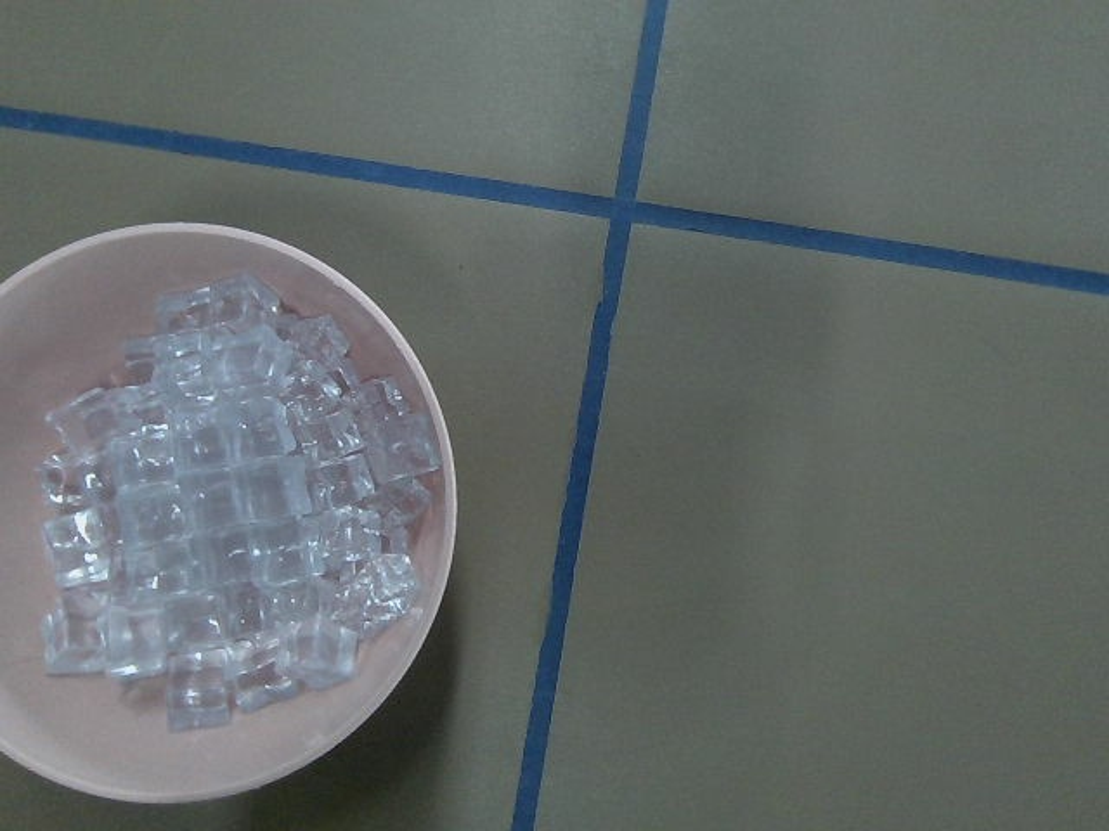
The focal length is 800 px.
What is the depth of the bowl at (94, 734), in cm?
27.8
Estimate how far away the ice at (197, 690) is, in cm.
30.9
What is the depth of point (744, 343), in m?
0.38
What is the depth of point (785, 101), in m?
0.38
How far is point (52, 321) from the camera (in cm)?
30.7
